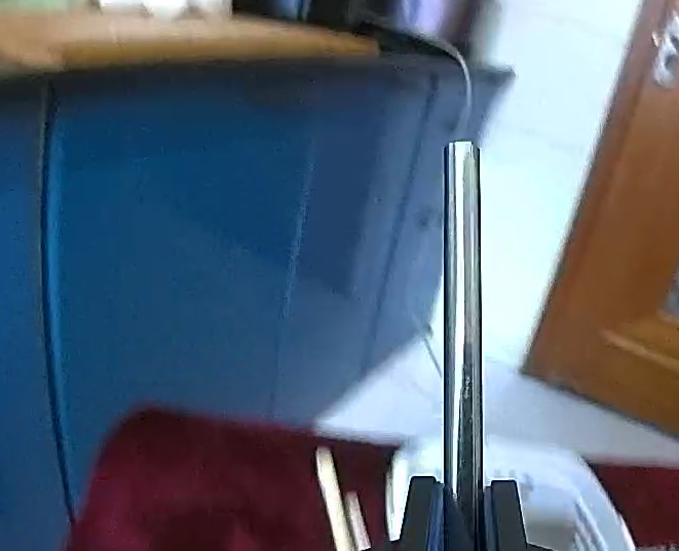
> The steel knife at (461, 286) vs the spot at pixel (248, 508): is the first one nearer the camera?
yep
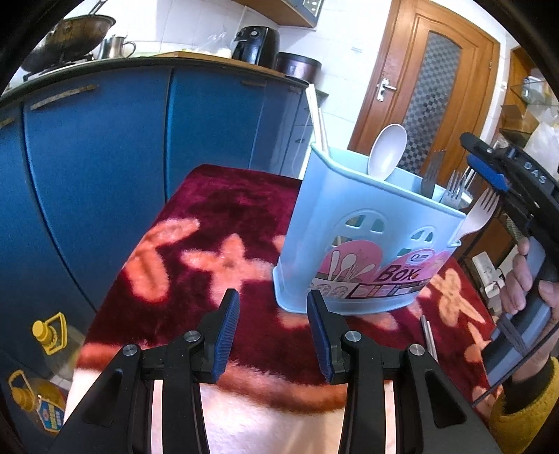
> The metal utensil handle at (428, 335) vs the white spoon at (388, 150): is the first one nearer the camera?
nope
